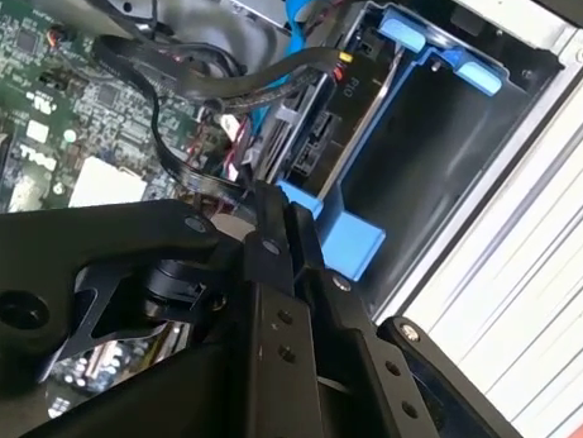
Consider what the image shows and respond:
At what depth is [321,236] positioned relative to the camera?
8.65 inches

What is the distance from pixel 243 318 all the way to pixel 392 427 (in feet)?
0.102

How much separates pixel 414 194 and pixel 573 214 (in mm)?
178

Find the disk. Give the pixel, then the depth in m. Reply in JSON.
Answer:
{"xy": [319, 124], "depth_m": 0.201}

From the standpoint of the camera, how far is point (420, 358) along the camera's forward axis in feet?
0.365

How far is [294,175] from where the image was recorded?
0.208 meters

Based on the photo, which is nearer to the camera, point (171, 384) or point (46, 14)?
point (171, 384)

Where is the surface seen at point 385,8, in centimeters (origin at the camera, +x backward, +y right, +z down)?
(-18.1, 3.3, -7.4)

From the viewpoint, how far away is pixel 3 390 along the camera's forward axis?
2.56 inches

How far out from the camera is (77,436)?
6.0 centimetres

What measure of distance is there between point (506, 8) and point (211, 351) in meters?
0.147

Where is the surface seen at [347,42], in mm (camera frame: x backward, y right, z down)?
(-190, 21, -66)

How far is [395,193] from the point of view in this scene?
271 millimetres

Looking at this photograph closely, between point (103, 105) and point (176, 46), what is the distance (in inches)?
2.60

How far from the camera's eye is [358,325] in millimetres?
110

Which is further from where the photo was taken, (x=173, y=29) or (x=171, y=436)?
(x=173, y=29)

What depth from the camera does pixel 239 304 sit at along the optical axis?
0.096 metres
